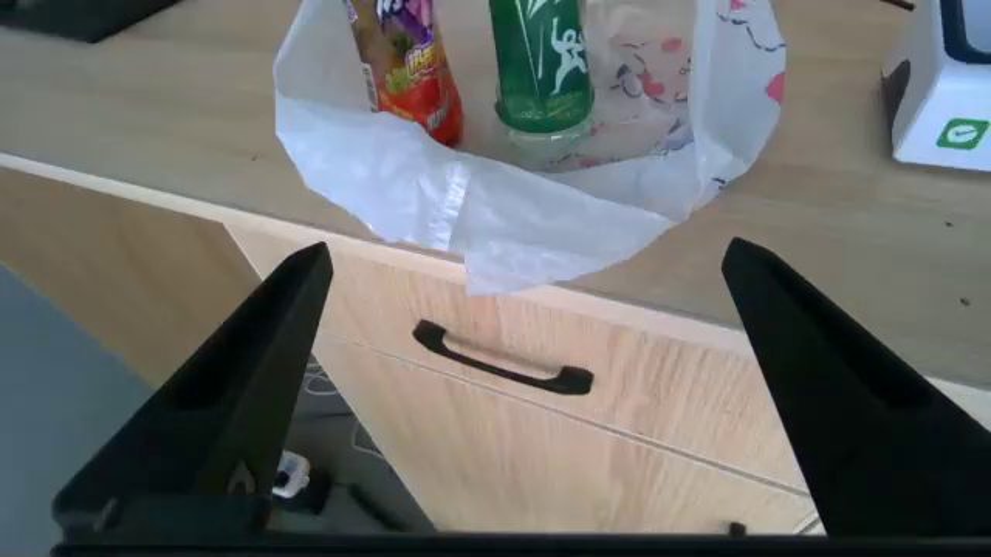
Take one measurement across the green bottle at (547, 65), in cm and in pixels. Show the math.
Physical size ~ 5.4 cm
Endpoints: (499, 68), (586, 63)
Size in pixels = sqrt((586 - 499)**2 + (68 - 63)**2) = 87 px
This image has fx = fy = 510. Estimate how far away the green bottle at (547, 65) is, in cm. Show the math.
Distance = focal length * physical size / size in pixels = 510 * 5.4 / 87 = 31.7 cm
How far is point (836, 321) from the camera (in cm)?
9.4
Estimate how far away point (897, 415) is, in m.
0.076
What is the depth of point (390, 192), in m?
0.242
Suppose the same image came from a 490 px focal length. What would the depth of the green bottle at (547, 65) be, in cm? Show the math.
Distance = focal length * physical size / size in pixels = 490 * 5.4 / 87 = 30.4 cm
